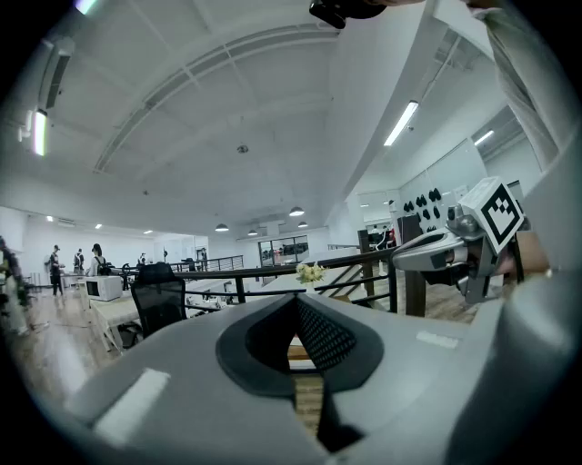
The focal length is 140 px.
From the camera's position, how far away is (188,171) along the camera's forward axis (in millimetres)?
2982

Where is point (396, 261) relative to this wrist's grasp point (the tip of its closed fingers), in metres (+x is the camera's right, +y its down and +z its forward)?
(0.142, -0.008, 0.063)

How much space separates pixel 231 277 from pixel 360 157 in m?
2.16

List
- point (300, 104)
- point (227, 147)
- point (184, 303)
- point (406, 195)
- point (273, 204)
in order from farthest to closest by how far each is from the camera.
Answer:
point (273, 204), point (406, 195), point (227, 147), point (300, 104), point (184, 303)

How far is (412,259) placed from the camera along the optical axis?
15.1 cm

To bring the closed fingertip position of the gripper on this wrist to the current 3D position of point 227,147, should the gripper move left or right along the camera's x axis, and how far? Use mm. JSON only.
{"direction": "left", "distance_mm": 1501}

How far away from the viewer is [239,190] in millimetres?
4418

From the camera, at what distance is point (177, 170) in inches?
110.57

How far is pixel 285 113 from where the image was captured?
210.2 cm

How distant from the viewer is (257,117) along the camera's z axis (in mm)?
2085

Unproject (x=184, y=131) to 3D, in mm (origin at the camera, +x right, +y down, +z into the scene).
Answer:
(-2136, -1935, 1900)

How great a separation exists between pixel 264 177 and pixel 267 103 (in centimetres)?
229.2

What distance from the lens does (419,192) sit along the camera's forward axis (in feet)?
8.84

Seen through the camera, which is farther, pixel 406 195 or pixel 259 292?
pixel 406 195

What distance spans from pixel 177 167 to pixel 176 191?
101.1cm

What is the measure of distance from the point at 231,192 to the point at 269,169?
1734 millimetres

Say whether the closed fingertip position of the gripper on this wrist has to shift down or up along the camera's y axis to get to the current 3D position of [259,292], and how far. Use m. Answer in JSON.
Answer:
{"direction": "down", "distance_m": 0.528}

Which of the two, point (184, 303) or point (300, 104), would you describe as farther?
point (300, 104)

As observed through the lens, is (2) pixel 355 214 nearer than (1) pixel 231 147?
No

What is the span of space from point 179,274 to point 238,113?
2703mm

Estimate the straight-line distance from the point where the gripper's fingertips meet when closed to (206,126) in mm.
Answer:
3242

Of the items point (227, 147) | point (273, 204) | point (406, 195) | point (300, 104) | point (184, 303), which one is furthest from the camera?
point (273, 204)

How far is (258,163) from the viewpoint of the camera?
3365mm

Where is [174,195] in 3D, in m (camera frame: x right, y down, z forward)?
(-3.803, -1.101, 3.493)

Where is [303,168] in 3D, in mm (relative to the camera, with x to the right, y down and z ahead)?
(271, -1798, 3785)

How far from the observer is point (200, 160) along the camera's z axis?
110.05 inches

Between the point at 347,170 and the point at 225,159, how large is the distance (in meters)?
2.87
